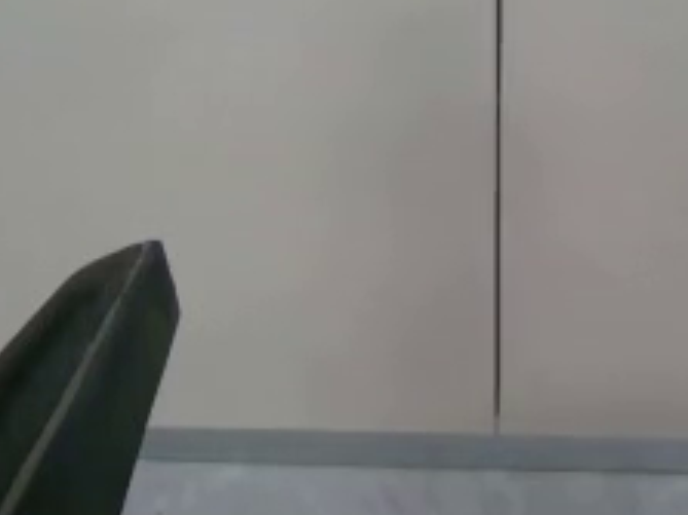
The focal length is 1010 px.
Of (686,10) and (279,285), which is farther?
(279,285)

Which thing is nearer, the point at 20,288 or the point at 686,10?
the point at 686,10

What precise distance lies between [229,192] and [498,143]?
0.19 metres

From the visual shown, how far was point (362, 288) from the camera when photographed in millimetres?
753

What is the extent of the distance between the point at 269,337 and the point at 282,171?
16.6cm

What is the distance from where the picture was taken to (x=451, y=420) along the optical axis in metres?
0.85

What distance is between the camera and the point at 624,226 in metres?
0.68

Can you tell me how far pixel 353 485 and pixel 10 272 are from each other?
1.246 ft

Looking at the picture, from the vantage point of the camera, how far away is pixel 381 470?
0.98 m

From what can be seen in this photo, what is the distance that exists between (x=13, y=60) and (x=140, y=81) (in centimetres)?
7.6

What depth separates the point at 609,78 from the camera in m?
0.61

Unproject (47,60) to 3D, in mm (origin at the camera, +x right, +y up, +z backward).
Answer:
(-176, 119, -647)

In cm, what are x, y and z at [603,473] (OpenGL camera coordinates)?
(25.2, -20.8, -94.1)

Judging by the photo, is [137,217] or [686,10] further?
[137,217]

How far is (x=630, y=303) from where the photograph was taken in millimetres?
733

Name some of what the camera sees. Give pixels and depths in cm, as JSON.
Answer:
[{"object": "cabinet doors", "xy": [519, 57], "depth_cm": 60.5}]

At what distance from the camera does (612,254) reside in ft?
2.30

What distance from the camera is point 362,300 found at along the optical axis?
76.0 centimetres
